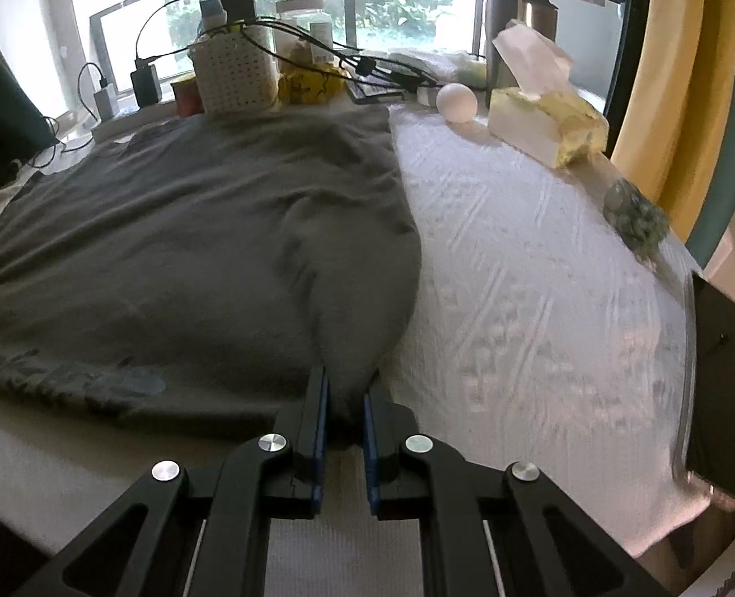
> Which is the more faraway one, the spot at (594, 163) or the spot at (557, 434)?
spot at (594, 163)
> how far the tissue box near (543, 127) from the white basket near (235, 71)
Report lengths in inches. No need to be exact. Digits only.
14
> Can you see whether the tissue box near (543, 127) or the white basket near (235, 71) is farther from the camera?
white basket
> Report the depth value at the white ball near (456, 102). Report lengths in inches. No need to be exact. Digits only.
12
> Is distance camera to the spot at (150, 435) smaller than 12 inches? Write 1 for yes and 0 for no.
1
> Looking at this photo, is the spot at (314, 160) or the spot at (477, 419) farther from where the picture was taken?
spot at (314, 160)
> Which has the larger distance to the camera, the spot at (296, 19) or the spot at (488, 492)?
spot at (296, 19)
